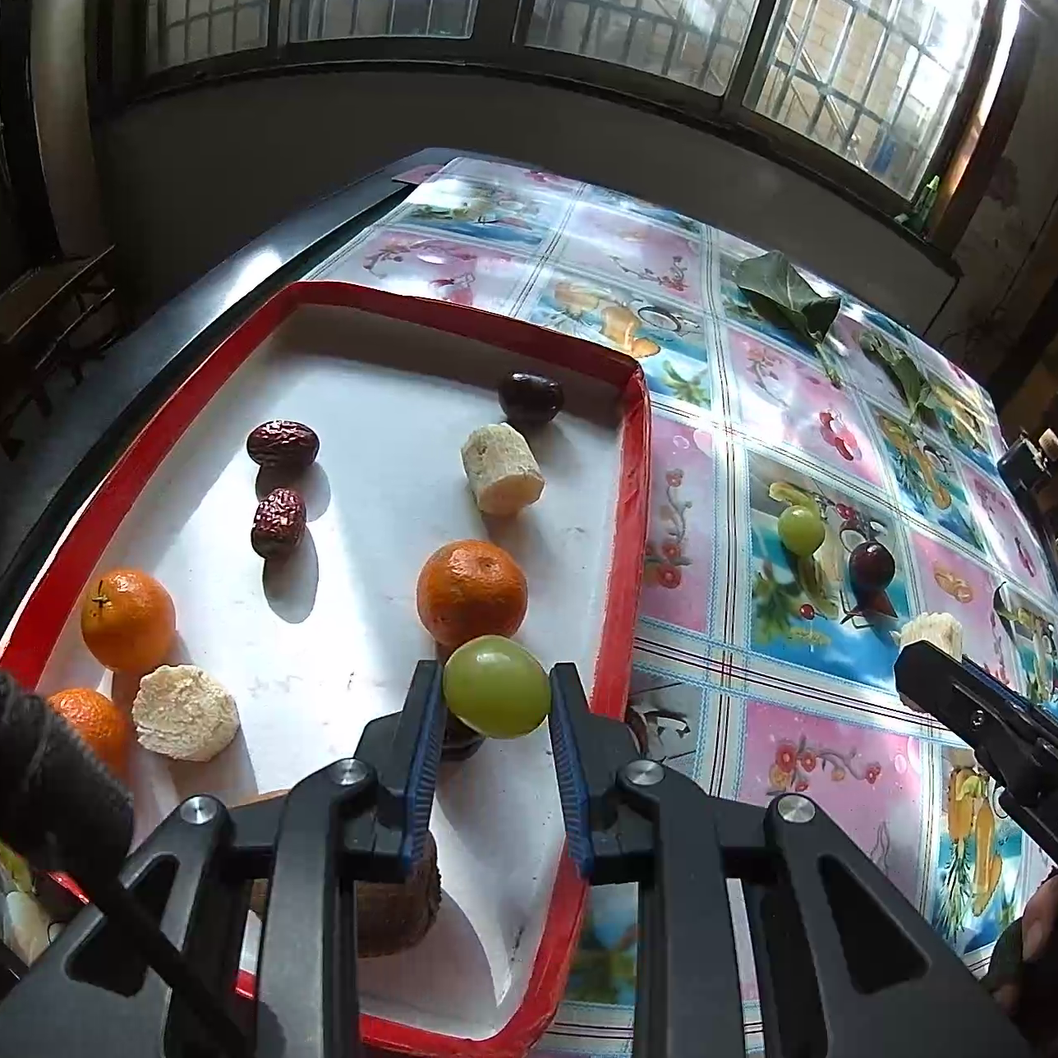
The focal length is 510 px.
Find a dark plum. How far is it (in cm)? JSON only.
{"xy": [531, 396], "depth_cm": 22.4}
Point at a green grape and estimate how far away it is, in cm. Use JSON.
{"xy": [497, 685], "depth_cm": 11.3}
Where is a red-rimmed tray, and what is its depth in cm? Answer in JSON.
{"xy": [628, 516], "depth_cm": 19.6}
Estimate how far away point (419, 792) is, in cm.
7.7
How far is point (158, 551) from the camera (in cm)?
17.4
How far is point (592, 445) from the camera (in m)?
0.241
